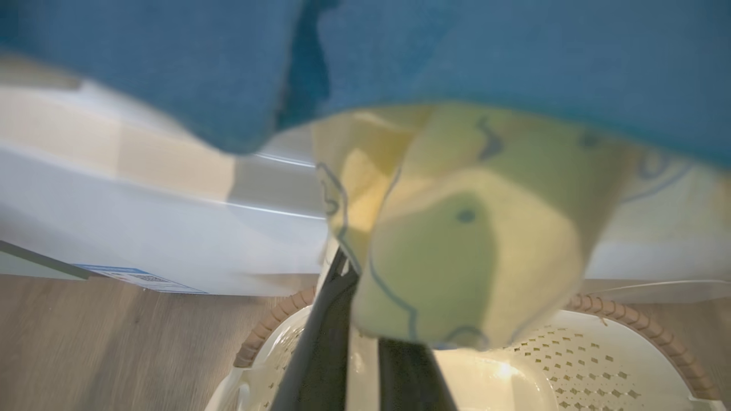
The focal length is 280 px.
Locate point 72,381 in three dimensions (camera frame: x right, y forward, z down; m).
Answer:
(-0.347, 0.308, 0.217)

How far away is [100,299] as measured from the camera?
355mm

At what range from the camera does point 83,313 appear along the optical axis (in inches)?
13.69

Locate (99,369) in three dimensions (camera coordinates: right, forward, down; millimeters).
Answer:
(-315, 313, 203)

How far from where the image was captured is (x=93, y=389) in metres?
0.303

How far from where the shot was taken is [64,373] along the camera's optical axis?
1.026 feet

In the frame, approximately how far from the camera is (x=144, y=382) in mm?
304

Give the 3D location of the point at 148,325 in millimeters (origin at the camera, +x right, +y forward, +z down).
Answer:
(-266, 336, 155)

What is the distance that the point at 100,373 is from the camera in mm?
311

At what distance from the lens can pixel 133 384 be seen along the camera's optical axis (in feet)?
0.995

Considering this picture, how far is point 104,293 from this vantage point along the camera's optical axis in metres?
0.359

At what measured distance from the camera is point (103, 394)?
30.0 centimetres
